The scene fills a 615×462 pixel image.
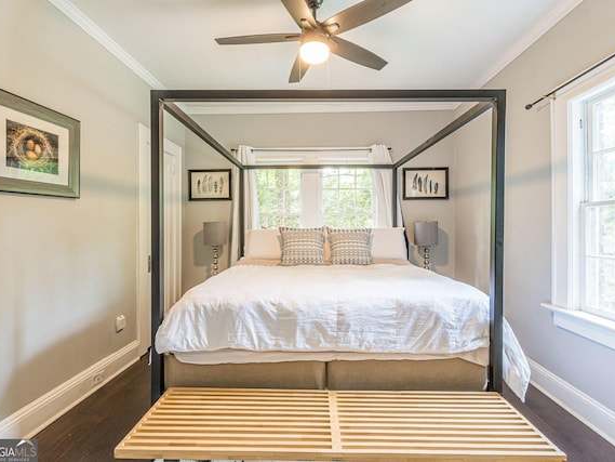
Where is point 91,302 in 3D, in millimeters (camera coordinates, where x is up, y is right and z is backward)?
(-509, -1539, -2172)

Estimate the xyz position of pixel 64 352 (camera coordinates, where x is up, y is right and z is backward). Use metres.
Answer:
(-0.76, -1.53, -1.92)

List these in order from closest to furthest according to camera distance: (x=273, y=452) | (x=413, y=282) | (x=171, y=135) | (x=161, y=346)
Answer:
(x=273, y=452)
(x=161, y=346)
(x=413, y=282)
(x=171, y=135)

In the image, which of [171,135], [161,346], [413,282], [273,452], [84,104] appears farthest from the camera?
[171,135]

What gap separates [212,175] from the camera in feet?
11.8

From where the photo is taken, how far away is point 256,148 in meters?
3.54

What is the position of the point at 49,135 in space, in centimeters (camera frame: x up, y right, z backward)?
(56, -153, -181)

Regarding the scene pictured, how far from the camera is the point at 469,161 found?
126 inches

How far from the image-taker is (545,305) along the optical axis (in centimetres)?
204

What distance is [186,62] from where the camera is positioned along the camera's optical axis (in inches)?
105

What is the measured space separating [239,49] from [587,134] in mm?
2521

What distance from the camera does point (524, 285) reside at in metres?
2.32

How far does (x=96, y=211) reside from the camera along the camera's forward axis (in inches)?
87.1

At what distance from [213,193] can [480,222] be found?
9.74 feet

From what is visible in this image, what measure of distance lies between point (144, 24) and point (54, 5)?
490 millimetres

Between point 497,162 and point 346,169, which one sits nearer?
point 497,162

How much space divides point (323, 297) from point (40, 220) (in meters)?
1.70

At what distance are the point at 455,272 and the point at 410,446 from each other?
283cm

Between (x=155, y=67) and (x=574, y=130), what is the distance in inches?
130

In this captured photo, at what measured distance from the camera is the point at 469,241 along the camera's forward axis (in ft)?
10.5

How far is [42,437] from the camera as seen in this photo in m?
1.64

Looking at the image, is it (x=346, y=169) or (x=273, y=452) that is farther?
(x=346, y=169)

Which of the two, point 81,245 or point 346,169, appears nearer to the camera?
point 81,245
